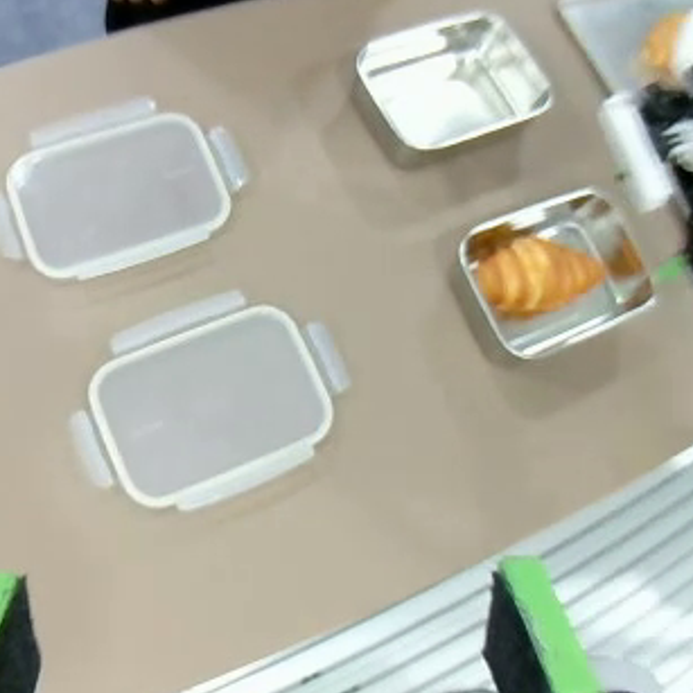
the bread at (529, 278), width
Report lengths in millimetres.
73 mm.

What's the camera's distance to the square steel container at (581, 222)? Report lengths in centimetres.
76.4 cm.

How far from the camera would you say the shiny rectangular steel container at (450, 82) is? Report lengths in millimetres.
810 mm.

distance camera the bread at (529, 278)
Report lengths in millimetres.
709 mm.

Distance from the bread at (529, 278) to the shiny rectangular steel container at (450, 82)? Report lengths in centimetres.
24.4 cm.

